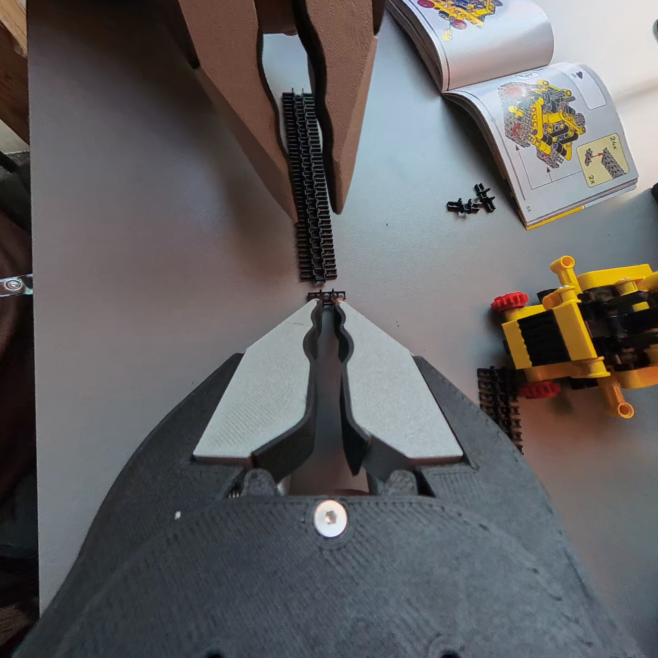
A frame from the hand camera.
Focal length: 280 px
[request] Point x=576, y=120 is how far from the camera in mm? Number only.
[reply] 189
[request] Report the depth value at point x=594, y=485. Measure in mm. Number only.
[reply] 146
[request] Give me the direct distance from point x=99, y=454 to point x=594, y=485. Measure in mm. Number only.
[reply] 248
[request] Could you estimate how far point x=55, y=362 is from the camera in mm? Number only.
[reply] 135
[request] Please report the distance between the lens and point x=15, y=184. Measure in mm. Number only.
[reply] 305
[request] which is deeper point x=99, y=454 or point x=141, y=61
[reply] point x=141, y=61
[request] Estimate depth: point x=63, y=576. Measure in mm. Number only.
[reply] 116
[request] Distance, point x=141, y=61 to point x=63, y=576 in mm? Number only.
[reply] 289
